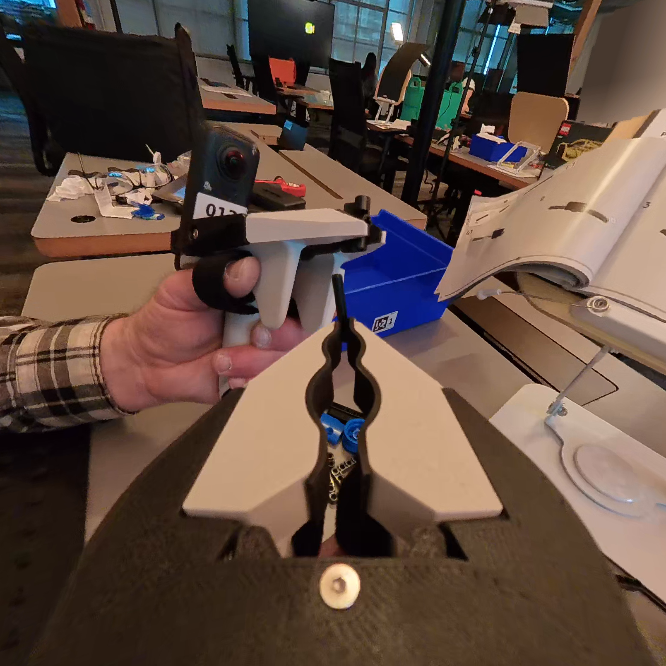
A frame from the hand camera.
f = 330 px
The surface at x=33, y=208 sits 248 cm from the camera.
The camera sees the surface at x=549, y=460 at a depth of 33 cm.
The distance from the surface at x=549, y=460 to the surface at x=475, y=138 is 228 cm.
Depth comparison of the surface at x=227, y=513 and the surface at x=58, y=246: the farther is the surface at x=58, y=246.
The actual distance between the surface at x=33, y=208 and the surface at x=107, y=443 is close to 302 cm.
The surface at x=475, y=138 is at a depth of 209 cm.
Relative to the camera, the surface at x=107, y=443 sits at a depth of 31 cm.
